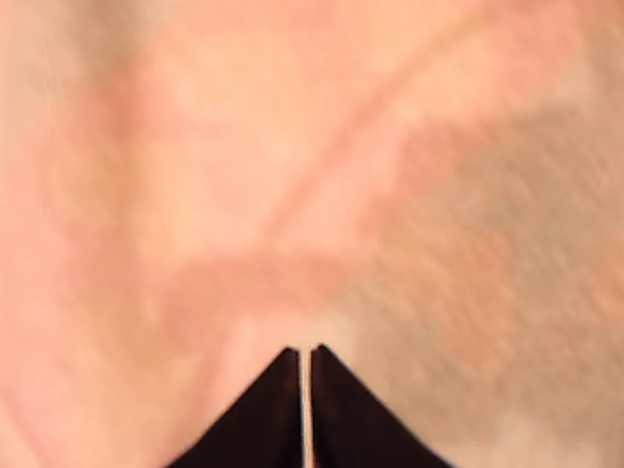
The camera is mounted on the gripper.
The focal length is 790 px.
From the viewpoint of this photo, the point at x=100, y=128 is 19 cm away.
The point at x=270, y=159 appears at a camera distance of 19 cm.
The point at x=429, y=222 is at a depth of 19 cm.
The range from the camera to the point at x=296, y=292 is 18 cm.
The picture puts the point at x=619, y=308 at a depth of 18 cm.
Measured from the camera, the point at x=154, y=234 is 19 cm away.
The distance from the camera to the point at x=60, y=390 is 18 cm.
